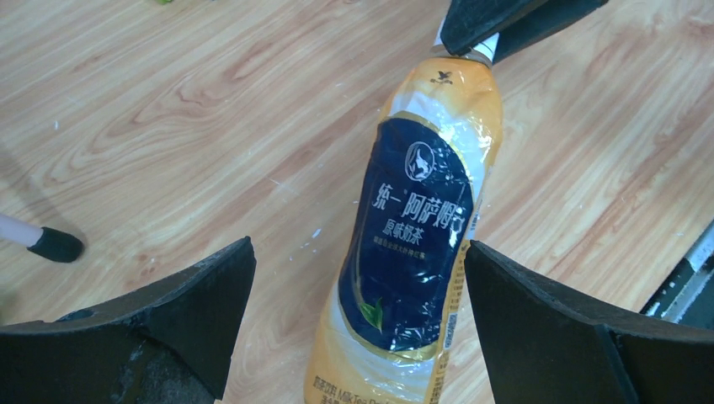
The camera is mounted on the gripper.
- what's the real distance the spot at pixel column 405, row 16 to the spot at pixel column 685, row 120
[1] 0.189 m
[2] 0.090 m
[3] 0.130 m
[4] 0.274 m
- [4]
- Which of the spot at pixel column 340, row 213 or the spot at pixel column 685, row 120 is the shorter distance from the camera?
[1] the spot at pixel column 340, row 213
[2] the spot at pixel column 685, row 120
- [1]
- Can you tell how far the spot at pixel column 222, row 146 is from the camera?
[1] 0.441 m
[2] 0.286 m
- [2]
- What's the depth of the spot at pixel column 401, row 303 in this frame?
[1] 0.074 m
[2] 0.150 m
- [2]
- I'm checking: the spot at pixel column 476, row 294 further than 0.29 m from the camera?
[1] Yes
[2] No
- [2]
